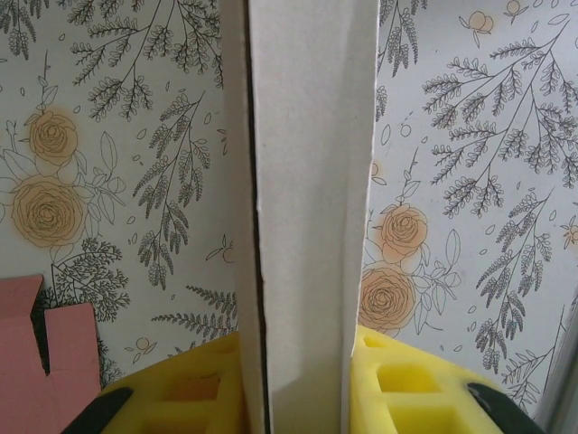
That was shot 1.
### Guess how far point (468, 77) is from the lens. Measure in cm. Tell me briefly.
19.1 cm.

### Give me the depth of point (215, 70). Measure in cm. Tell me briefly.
Roughly 18.8 cm.

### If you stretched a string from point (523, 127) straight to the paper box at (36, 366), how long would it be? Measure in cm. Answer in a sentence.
I get 29.7 cm.

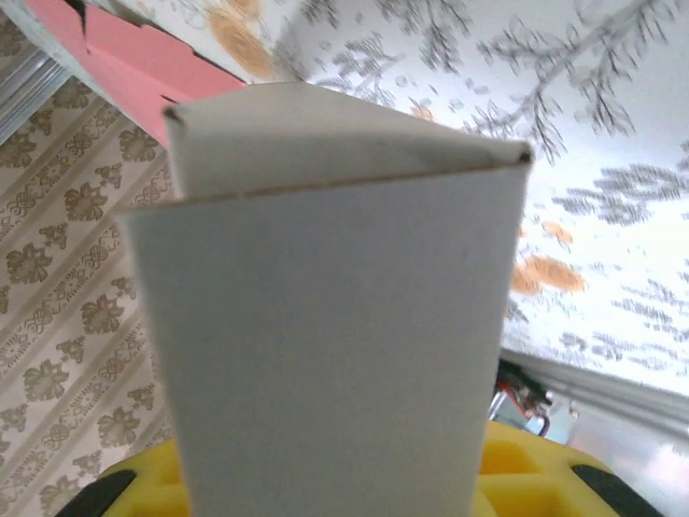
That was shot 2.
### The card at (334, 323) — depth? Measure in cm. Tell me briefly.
About 5.0 cm from the camera.

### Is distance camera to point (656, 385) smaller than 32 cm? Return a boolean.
True

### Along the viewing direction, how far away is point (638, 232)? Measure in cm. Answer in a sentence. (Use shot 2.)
I'd estimate 14.6 cm.

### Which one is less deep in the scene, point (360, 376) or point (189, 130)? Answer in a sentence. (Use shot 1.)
Point (360, 376) is closer to the camera.

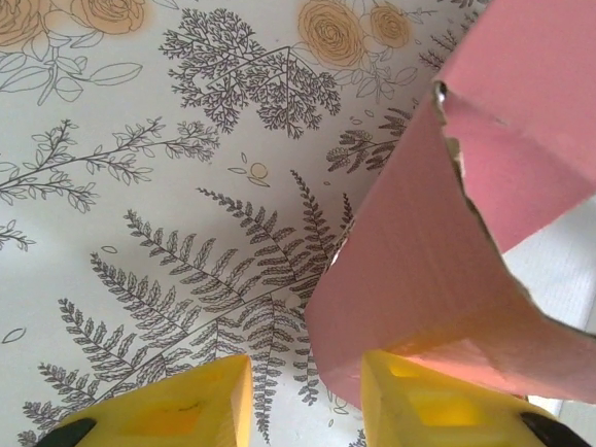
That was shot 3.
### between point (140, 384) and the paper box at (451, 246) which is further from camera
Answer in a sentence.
Point (140, 384), it's more distant.

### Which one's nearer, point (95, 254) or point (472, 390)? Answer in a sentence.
Pretty sure it's point (472, 390).

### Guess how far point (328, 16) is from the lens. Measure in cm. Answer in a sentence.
It's 21.2 cm away.

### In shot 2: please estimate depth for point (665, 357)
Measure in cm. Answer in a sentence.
It's about 21.0 cm away.

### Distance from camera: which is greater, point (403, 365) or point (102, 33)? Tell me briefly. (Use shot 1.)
Farther: point (102, 33)

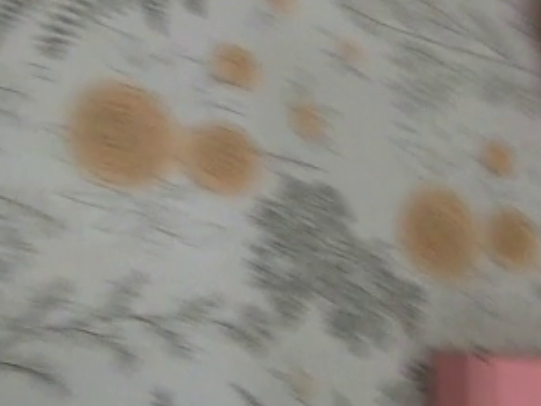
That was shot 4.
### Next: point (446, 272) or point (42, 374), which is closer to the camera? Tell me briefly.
Closer: point (42, 374)

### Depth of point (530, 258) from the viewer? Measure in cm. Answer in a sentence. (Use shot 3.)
It's 23.9 cm away.

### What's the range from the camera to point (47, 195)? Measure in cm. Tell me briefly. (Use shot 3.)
Around 14.1 cm.

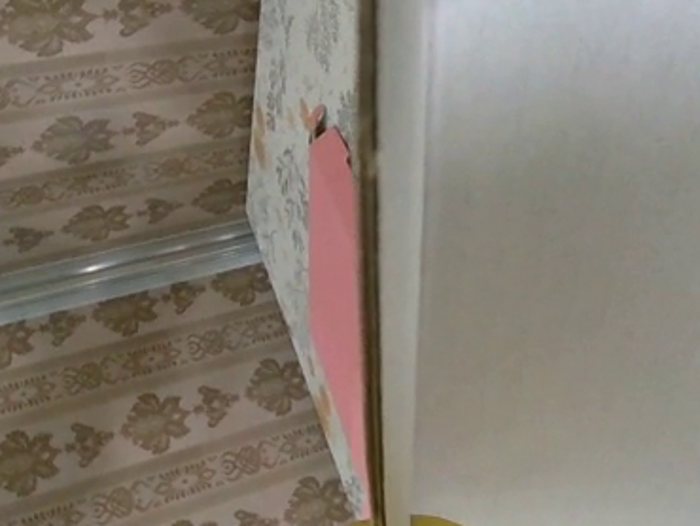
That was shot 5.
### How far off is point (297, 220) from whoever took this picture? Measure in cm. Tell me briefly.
Roughly 63.5 cm.

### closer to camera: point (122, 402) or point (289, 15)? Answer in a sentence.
Point (289, 15) is closest.

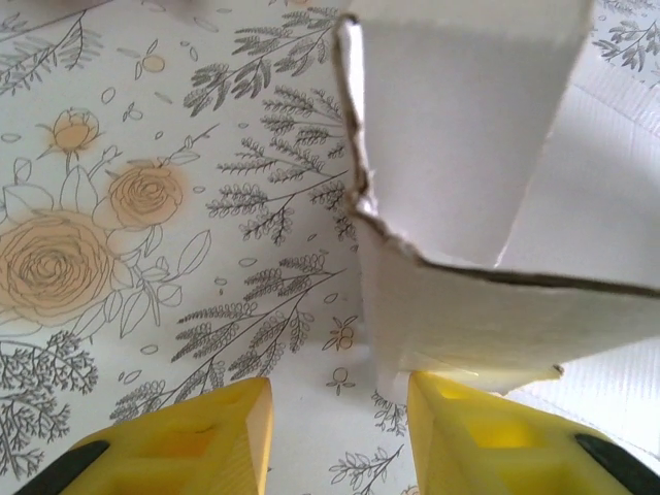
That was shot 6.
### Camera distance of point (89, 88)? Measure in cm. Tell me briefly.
About 16.8 cm.

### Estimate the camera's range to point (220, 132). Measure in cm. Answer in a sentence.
It's roughly 17.8 cm from the lens.

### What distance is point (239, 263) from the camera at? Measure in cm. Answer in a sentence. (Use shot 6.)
I'd say 16.1 cm.

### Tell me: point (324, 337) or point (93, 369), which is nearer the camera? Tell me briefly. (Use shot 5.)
Going with point (324, 337).

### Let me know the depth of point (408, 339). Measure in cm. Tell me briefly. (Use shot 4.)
30.2 cm.

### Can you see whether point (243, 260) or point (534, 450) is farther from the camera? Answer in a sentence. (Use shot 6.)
I'd go with point (243, 260).

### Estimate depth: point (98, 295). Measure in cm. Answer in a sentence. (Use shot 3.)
Its depth is about 14.1 cm.

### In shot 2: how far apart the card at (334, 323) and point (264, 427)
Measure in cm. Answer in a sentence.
The distance is about 1.6 cm.

